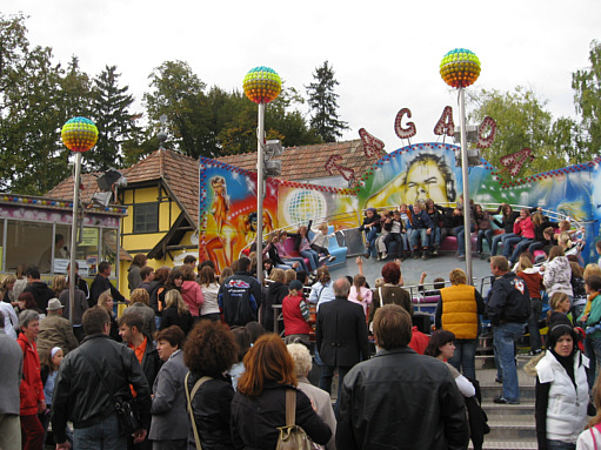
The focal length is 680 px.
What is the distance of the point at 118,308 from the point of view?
46.7 ft

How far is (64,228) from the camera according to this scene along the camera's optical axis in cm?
1564

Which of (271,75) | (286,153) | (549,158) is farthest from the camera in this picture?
(549,158)

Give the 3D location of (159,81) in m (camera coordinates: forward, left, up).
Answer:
(47.72, 9.95, 10.12)

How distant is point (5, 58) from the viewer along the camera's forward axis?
33.1 metres

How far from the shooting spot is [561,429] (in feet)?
15.6

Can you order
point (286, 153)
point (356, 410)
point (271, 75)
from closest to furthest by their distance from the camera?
point (356, 410)
point (271, 75)
point (286, 153)

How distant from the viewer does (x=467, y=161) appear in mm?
10664

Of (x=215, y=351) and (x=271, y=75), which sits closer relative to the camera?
(x=215, y=351)

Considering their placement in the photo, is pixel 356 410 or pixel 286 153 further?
pixel 286 153

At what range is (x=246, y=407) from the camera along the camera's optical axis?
13.2ft

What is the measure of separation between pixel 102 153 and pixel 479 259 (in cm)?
3979

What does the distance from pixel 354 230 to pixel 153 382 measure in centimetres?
1425

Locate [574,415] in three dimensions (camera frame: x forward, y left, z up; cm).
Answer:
(480, -195, -136)

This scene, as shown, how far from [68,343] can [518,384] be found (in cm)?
520

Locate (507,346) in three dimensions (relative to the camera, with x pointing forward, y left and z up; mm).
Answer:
(7876, -2416, -1414)

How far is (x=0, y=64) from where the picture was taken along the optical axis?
3290 centimetres

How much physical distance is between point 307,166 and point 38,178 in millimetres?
14734

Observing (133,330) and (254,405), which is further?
(133,330)

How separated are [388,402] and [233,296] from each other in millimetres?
5203

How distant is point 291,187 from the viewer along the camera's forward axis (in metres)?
20.1

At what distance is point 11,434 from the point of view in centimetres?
624

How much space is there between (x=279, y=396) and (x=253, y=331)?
1.69 meters
